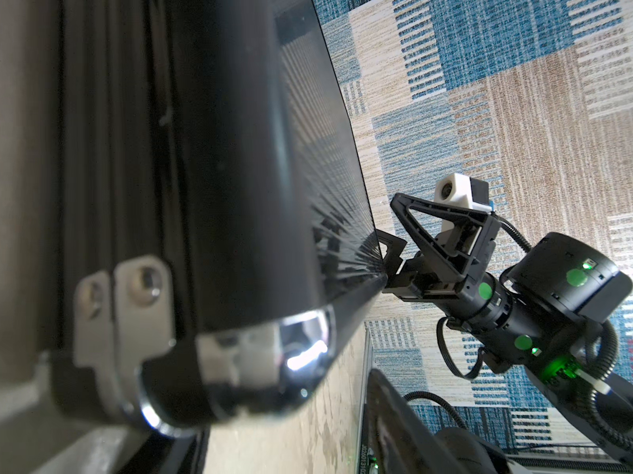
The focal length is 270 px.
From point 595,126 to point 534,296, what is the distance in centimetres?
39.0

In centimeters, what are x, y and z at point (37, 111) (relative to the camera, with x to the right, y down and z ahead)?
(-7.0, -3.0, 6.0)

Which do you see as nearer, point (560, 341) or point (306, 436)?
point (306, 436)

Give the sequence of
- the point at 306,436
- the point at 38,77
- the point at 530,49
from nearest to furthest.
the point at 38,77 < the point at 306,436 < the point at 530,49

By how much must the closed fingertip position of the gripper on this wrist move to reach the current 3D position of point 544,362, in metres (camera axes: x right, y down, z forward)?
(0.229, 0.066, 0.188)

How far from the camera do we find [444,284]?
0.895ft

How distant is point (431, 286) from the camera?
291 mm

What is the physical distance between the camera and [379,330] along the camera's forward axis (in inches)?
24.78

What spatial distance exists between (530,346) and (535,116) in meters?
0.41

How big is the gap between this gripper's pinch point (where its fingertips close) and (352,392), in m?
0.30

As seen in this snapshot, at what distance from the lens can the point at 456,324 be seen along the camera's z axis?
0.992 feet

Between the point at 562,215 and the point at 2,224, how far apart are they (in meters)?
0.69

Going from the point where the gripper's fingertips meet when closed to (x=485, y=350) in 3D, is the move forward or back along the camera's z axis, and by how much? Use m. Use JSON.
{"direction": "forward", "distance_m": 0.220}

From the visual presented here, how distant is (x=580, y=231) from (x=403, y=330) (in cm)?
35.4

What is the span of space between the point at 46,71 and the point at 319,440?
0.850ft

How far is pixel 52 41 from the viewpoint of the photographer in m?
0.07

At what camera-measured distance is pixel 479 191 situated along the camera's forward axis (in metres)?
0.32

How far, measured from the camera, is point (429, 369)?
2.022 feet

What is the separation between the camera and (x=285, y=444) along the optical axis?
0.16 meters

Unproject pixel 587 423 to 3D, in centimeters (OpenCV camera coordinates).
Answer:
(24.1, 15.7, 26.8)

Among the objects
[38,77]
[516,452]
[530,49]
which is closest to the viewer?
[38,77]

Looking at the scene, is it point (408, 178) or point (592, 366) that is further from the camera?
point (408, 178)

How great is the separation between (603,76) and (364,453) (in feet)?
2.16

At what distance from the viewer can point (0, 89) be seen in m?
0.05

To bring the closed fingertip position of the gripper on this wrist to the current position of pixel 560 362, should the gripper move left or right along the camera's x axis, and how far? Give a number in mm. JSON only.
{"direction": "right", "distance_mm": 236}

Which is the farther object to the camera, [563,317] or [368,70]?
[368,70]

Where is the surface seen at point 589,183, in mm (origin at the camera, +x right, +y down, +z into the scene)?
(464, -87, 500)
